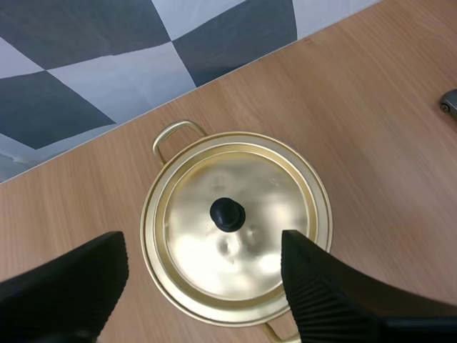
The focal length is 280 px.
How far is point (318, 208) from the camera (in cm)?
23.7
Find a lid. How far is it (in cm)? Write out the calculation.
Location: (235, 250)
Opposite edges: (178, 308), (288, 146)
Size in pixels = sqrt((288 - 178)^2 + (308 - 146)^2) = 196 px
True size: about 17.0 cm
Depth = focal length * true size / size in pixels = 280 * 17.0 / 196 = 24.3 cm
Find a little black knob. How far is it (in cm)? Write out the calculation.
Location: (227, 213)
Opposite edges: (212, 205), (242, 225)
Size in pixels = sqrt((242 - 212)^2 + (225 - 205)^2) = 36 px
True size: about 3.0 cm
Depth = focal length * true size / size in pixels = 280 * 3.0 / 36 = 23.3 cm
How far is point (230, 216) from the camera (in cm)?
22.3
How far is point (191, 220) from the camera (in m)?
0.25
